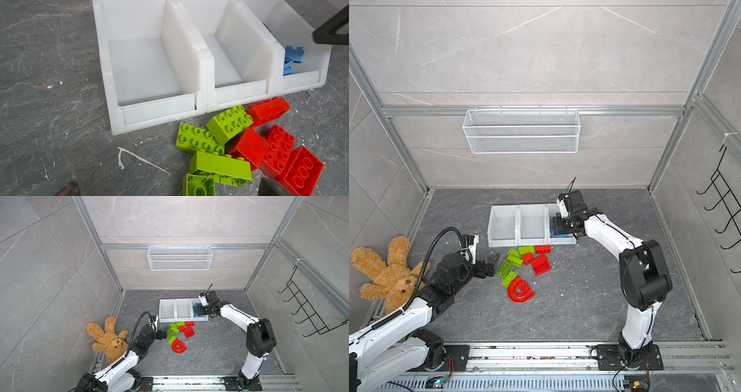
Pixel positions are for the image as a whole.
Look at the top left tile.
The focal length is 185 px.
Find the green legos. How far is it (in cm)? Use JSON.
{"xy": [219, 167], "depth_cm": 20.7}
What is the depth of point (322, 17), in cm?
57.2
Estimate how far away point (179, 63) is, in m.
0.286
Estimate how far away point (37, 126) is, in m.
0.223
